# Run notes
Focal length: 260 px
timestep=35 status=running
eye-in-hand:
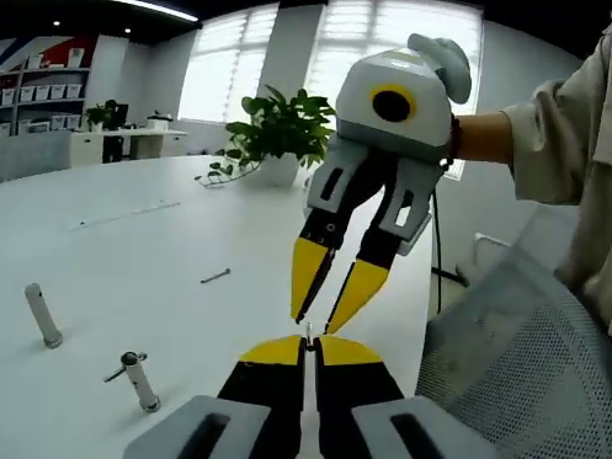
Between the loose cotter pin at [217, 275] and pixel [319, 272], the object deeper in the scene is the loose cotter pin at [217, 275].
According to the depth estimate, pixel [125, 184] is 627 millimetres from the camera.
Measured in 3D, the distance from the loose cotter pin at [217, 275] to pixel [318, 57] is 2831 millimetres.
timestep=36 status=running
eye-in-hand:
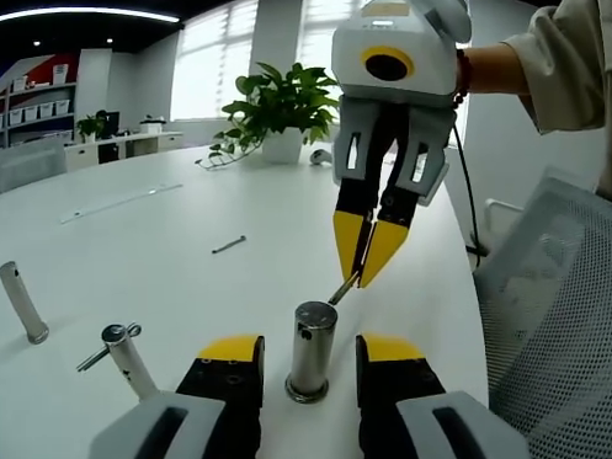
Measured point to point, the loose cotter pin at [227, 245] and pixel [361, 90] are 225 millimetres apart.
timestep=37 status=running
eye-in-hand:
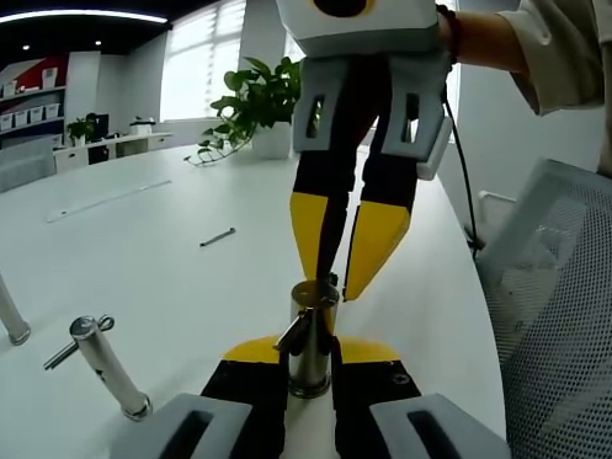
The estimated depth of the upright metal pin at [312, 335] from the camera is 104 millimetres.
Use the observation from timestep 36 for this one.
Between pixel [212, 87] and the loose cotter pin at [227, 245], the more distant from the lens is pixel [212, 87].
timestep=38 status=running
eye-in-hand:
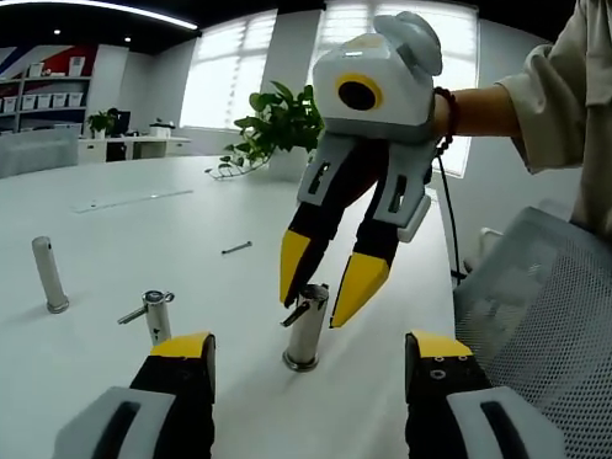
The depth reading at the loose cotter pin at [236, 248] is 337 millimetres.
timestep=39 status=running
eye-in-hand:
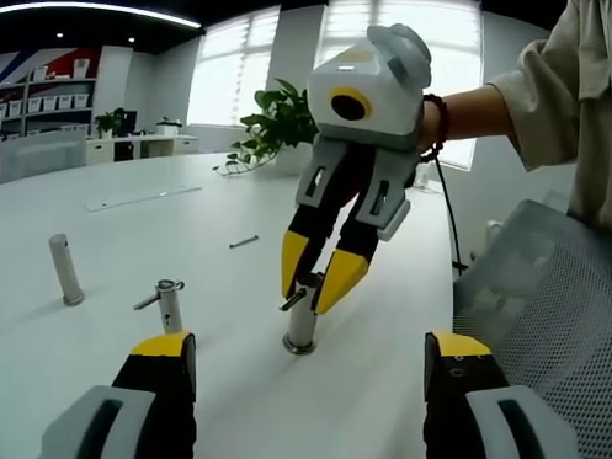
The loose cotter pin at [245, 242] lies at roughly 361 millimetres from the camera.
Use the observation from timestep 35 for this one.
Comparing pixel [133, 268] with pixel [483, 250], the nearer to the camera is pixel [133, 268].
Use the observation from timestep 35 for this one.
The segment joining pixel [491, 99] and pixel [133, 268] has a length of 2603 millimetres.
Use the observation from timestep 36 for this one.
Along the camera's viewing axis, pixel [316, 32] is 2178 millimetres out.
